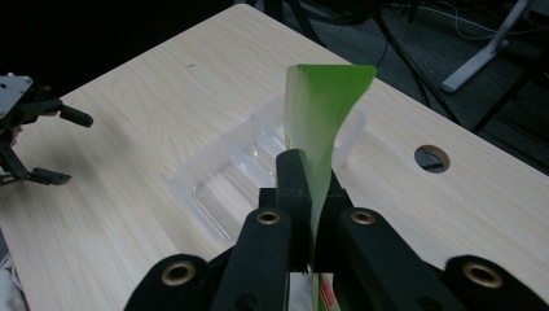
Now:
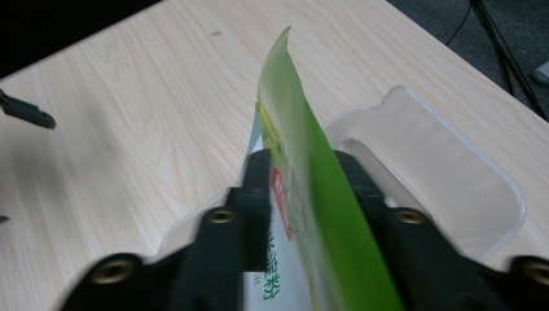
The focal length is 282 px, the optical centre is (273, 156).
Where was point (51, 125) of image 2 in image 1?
[89, 123]
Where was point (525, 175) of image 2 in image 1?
[393, 123]
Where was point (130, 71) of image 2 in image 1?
[132, 95]
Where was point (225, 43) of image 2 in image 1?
[198, 71]
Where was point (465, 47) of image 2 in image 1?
[389, 72]
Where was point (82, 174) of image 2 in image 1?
[105, 161]
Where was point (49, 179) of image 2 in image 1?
[81, 168]
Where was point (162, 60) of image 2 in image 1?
[155, 85]
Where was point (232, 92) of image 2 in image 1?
[206, 99]
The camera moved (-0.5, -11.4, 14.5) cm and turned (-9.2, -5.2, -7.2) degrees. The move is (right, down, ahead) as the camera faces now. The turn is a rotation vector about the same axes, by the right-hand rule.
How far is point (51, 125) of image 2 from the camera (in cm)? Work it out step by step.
In image 1: (89, 123)
Lens distortion: small
Corrected for the turn = (89, 123) rotated by (9.2, 5.2, 7.2) degrees = (126, 58)
Disparity in x = 126 − 51 = 75 px
Pixels from centre = 126 − 273 = -147 px
Depth = (focal length × move right − pixels from centre × move ahead) ÷ disparity = (282 × (-0.5) − (-147) × 14.5) ÷ 75 = (-141 − (-2131.5)) ÷ 75 = 1990.5 ÷ 75 = 26.5 cm
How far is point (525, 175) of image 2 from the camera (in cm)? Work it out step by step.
In image 1: (393, 123)
Lens distortion: small
Corrected for the turn = (393, 123) rotated by (9.2, 5.2, 7.2) degrees = (435, 92)
Disparity in x = 435 − 525 = -90 px
Pixels from centre = 435 − 273 = 162 px
Depth = (focal length × move right − pixels from centre × move ahead) ÷ disparity = (282 × (-0.5) − 162 × 14.5) ÷ (-90) = (-141 − 2349) ÷ (-90) = -2490 ÷ (-90) = 27.7 cm
